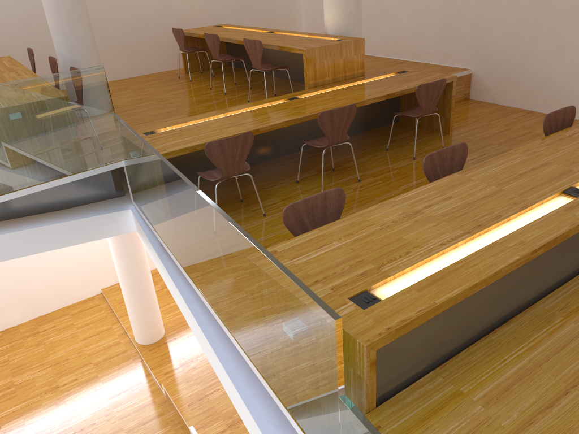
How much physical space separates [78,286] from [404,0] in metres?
6.64

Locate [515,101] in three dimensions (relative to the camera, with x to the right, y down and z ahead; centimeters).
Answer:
(269, -137, 595)

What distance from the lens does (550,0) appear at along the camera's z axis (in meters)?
5.26

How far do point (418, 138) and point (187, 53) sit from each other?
11.4 feet

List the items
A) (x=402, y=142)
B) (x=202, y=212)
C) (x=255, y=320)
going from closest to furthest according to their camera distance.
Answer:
1. (x=255, y=320)
2. (x=202, y=212)
3. (x=402, y=142)

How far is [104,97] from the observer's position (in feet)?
12.9

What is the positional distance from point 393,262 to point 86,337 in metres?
6.61

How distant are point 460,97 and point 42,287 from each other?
679cm

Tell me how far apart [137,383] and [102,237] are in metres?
3.06

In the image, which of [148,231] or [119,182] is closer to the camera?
[148,231]

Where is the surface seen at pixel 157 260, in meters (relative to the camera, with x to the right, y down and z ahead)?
(-1.01, 0.33, 3.85)

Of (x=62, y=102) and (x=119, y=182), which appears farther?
(x=119, y=182)

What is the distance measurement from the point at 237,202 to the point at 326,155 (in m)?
1.25

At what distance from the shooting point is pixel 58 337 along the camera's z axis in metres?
7.52

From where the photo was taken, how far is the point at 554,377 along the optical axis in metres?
1.87

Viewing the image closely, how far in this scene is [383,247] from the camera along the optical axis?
7.20 ft

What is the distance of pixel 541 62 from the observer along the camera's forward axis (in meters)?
5.54

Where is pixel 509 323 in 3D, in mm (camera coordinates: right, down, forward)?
(945, 458, 2156)

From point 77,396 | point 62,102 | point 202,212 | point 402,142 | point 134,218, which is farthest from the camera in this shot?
point 77,396

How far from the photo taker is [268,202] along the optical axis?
163 inches

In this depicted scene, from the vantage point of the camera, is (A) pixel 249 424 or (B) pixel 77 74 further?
(B) pixel 77 74

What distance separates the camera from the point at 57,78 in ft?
12.1

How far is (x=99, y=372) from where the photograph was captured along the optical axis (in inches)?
267
